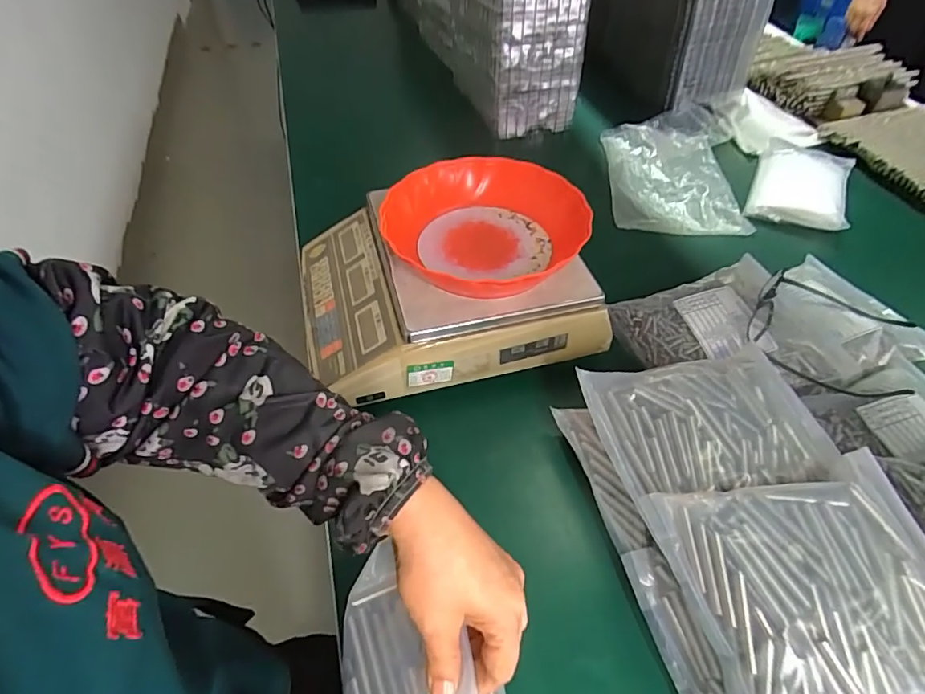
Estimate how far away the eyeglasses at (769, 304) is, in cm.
54.3
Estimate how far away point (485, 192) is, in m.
0.509
